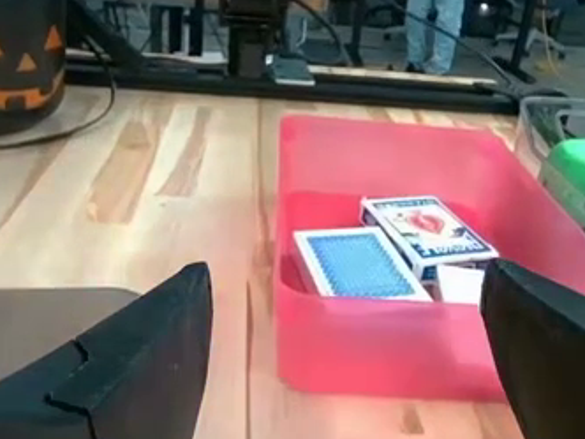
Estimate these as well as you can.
Question: is point column 157, row 256 nearer to camera compared to point column 277, row 83
Answer yes or no.
Answer: yes

Question: Quick check: how far is point column 422, row 357 from point column 43, row 103? Answer in m. A rough figure will do. Answer in a sentence.
Answer: It's about 0.45 m.

Question: Depth reading at point column 43, row 103? Answer in m. A rough figure will do. Tell me briefly.
Answer: Depth: 0.55 m.

Question: depth from camera for point column 157, row 115
Answer in m. A rough figure will do. Tell me briefly.
Answer: Approximately 0.64 m.

